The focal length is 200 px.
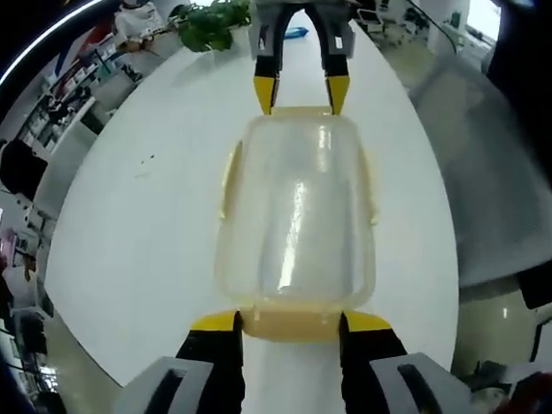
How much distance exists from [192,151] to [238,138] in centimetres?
10.2

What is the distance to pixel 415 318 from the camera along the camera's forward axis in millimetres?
182

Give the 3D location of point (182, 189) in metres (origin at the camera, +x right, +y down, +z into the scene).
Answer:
(-0.169, -0.033, 0.343)

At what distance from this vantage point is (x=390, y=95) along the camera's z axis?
36.7cm

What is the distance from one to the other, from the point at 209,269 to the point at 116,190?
0.371 metres

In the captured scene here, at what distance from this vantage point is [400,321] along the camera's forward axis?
0.610 feet

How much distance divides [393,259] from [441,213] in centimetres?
11.6

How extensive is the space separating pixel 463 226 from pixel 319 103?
1.174 ft

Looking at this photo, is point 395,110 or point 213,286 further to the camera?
point 395,110

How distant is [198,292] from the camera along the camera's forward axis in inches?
9.95

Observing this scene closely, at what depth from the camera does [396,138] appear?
0.308m

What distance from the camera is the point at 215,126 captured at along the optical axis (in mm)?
406

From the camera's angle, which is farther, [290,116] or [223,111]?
[223,111]

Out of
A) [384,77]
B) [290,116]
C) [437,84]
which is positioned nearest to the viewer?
[290,116]

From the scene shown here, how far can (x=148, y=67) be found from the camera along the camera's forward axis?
1.071 metres

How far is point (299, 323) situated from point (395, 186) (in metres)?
0.251

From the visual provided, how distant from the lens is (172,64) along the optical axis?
2.708ft

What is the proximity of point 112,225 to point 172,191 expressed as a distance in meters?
0.192

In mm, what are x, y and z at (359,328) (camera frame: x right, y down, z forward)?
(40, 58, 79)

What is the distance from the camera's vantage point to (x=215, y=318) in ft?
0.307

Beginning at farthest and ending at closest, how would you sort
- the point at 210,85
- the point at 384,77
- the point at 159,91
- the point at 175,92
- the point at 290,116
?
1. the point at 159,91
2. the point at 175,92
3. the point at 210,85
4. the point at 384,77
5. the point at 290,116

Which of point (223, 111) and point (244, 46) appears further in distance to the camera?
point (244, 46)

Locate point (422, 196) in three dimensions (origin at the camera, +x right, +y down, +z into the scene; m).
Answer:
(0.220, -0.018, 0.251)
